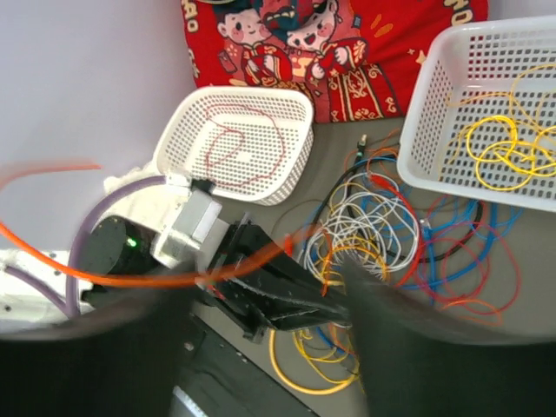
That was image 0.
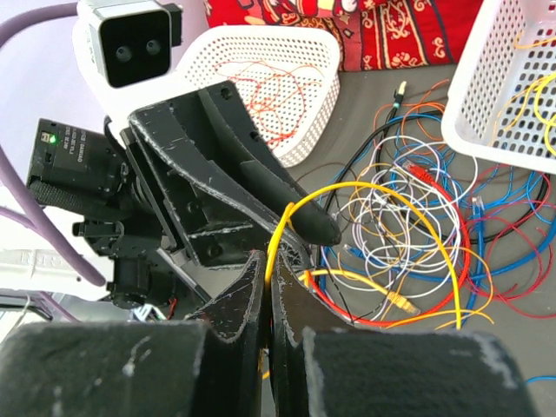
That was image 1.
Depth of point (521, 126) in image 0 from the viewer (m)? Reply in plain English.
Point (521, 126) in image 0 has a depth from the camera of 0.519 meters.
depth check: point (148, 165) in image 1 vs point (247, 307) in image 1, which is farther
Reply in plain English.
Of point (148, 165) in image 1 and point (247, 307) in image 1, the more distant from the viewpoint is point (148, 165) in image 1.
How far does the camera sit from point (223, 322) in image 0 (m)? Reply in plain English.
The camera depth at point (223, 322) in image 0 is 0.629 meters.
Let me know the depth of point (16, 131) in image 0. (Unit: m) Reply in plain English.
Judging by eye, point (16, 131) in image 0 is 0.628 meters from the camera.
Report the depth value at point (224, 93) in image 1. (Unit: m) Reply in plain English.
Seen from the camera, point (224, 93) in image 1 lies at a depth of 0.209 meters.
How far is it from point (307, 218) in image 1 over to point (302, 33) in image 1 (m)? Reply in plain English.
The Euclidean distance from point (307, 218) in image 1 to point (302, 33) in image 1 measures 0.491 meters.
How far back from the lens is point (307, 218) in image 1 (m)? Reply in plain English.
The z-distance from the camera to point (307, 218) in image 1 is 0.174 meters.
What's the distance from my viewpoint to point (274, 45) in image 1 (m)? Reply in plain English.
The depth of point (274, 45) in image 1 is 0.627 meters.
